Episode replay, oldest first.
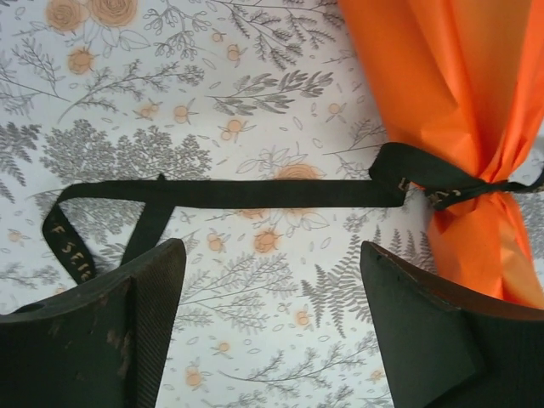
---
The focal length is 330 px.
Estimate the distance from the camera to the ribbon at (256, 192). Somewhere near 29.8 centimetres.
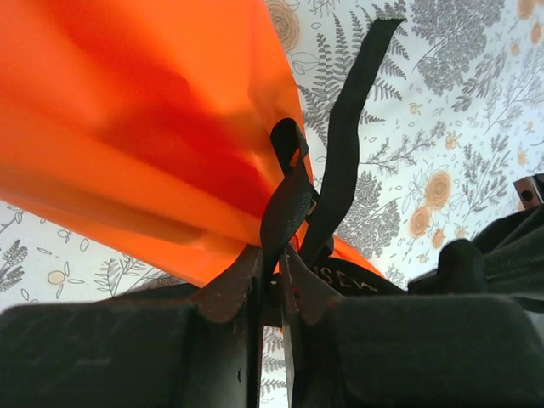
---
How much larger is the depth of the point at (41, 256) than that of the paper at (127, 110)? Roughly 3.6 centimetres farther from the camera.
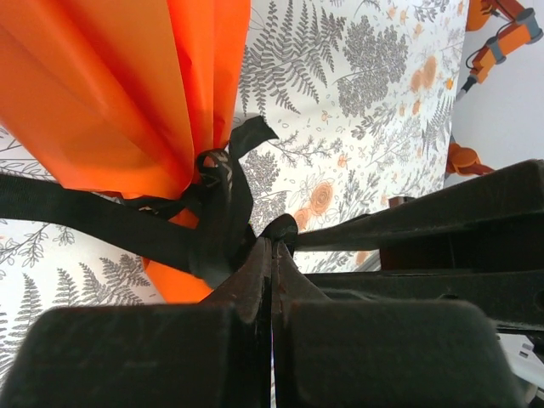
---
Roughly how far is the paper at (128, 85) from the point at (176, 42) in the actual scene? 3.0 centimetres or so.
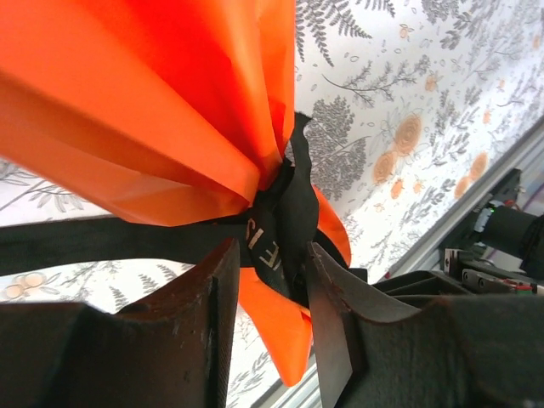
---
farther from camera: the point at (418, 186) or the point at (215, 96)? My answer is the point at (418, 186).
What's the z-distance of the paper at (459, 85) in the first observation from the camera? That's 21.7 centimetres.
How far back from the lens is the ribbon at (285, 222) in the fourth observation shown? Around 15.4 centimetres.
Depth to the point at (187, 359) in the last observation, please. 6.3 centimetres.
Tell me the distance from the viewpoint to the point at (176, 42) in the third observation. 14.9 centimetres from the camera.
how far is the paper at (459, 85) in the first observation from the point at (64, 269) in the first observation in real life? The distance is about 34.5 centimetres.
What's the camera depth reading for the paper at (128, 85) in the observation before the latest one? Approximately 13.9 centimetres.
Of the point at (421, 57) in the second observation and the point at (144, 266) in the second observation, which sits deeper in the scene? Farther: the point at (421, 57) in the second observation
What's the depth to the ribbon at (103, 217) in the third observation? I'd estimate 20.3 centimetres.
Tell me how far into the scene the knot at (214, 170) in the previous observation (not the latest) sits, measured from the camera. 18.3 centimetres or so.
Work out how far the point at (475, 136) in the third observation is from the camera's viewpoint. Its depth is about 65.6 centimetres.
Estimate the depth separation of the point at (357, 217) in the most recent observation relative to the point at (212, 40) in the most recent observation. I'd say 20.4 centimetres.
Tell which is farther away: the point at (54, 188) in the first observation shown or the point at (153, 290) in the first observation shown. The point at (54, 188) in the first observation shown lies farther out.
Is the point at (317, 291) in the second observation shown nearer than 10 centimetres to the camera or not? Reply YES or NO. YES
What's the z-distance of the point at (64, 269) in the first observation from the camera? Roughly 29.4 centimetres from the viewpoint.
